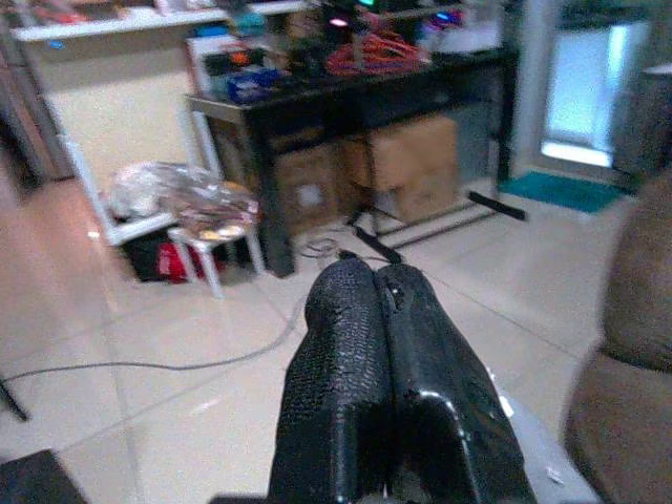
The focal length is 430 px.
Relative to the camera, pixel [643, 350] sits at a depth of 26.2 inches.
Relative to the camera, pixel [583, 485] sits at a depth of 21.2 inches.
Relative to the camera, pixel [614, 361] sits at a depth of 27.8 inches.
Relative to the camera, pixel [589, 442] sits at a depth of 24.2 inches.
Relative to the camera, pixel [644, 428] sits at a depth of 23.1 inches.
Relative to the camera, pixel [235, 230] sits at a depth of 60.6 inches.
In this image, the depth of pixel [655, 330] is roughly 25.3 inches.
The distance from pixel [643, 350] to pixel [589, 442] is 6.9 inches.
